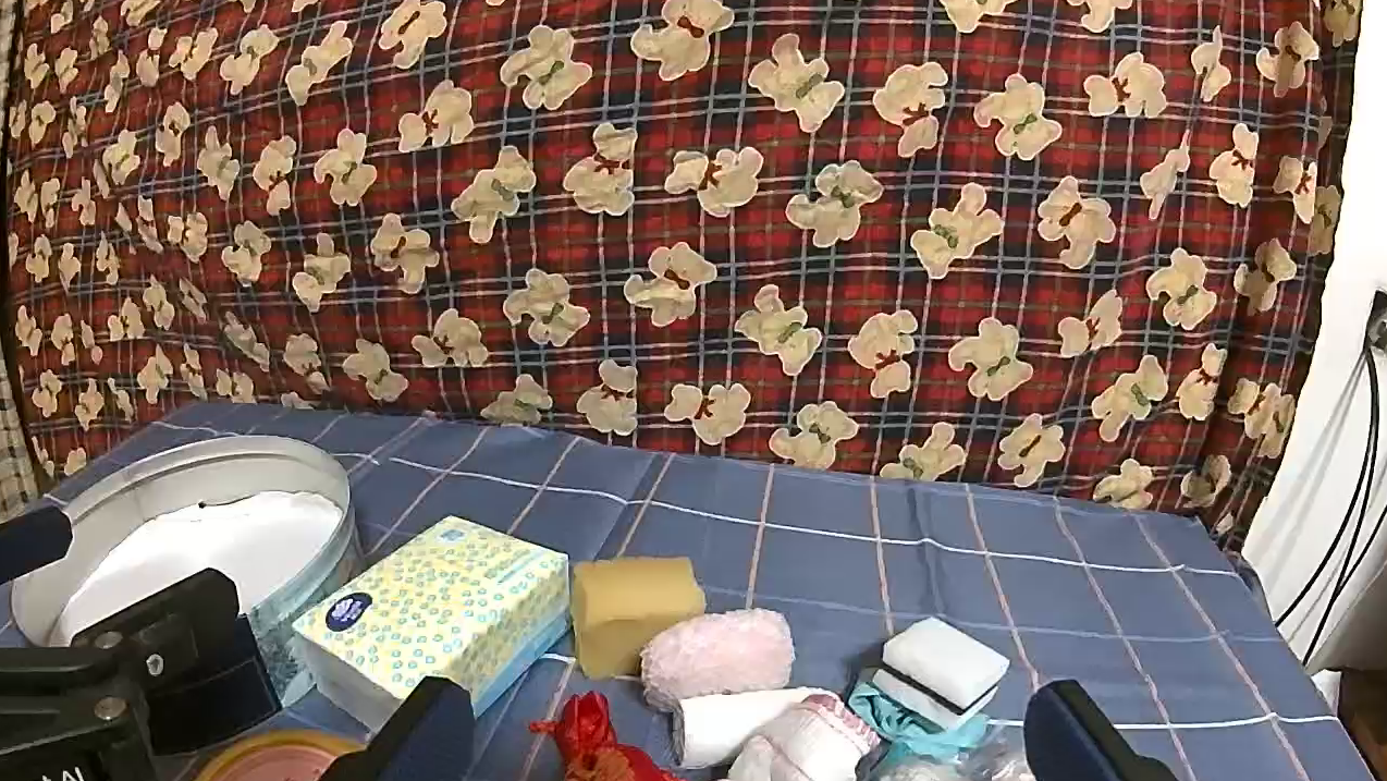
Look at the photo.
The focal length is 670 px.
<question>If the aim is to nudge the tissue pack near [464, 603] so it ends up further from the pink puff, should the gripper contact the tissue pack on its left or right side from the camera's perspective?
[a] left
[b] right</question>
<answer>b</answer>
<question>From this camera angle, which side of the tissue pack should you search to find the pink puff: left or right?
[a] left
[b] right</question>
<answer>b</answer>
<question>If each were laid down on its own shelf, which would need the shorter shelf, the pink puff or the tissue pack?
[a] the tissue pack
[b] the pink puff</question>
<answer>b</answer>
